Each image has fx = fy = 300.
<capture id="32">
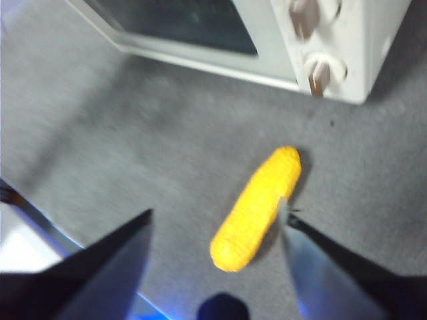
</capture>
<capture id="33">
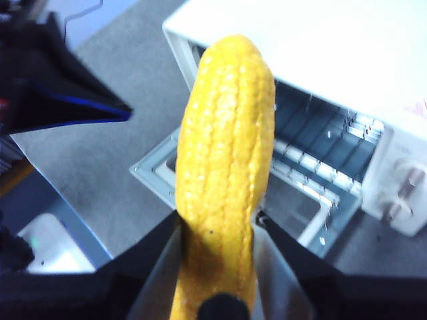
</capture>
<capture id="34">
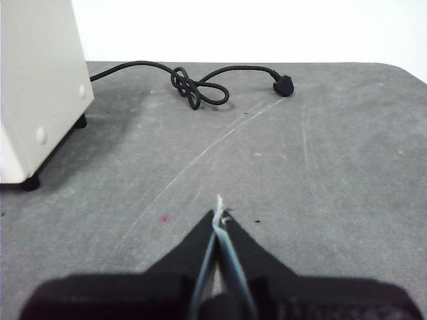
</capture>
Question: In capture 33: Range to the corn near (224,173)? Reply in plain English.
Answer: The camera is 11.0 centimetres from the corn near (224,173).

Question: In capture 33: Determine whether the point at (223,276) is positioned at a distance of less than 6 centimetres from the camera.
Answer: Nope

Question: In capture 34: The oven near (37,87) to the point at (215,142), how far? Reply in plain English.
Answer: They're about 21.2 centimetres apart.

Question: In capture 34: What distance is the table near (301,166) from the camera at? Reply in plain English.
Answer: 36.1 centimetres from the camera.

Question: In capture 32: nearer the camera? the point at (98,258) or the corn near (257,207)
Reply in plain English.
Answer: That would be the point at (98,258).

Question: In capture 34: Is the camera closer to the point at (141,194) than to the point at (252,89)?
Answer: Yep

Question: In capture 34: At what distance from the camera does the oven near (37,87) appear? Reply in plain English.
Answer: 30.1 centimetres or so.

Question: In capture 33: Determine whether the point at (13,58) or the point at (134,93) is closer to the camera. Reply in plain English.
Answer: The point at (13,58) is the nearer one.

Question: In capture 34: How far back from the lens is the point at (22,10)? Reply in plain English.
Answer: Estimated at 27.3 centimetres.

